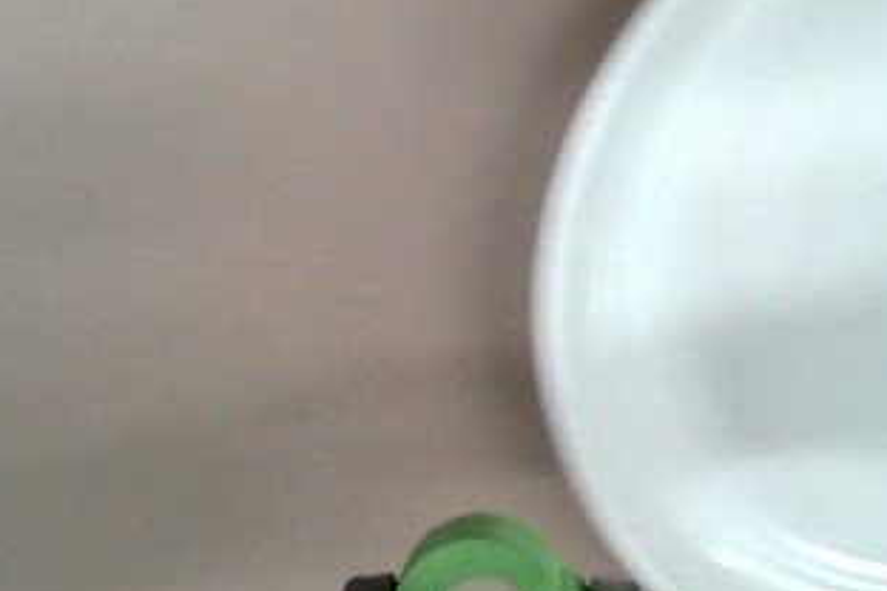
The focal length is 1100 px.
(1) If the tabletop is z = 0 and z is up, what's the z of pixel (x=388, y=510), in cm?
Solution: 0.0 cm.
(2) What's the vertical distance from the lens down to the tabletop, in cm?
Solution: 22.0 cm.
